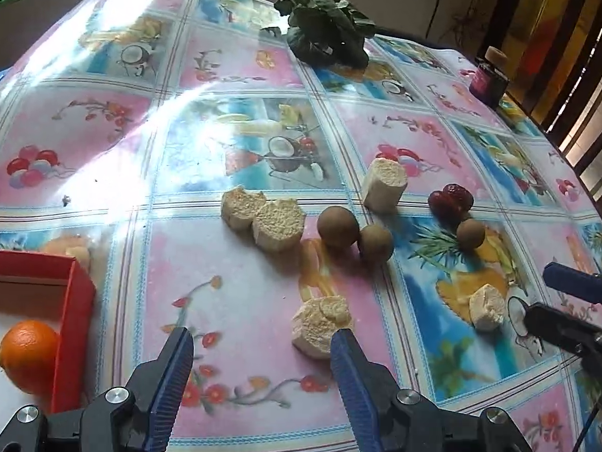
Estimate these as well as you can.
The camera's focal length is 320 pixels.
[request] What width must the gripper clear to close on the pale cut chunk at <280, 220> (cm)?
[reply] 2.8 cm.
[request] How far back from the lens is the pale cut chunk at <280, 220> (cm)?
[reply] 17.1 cm.
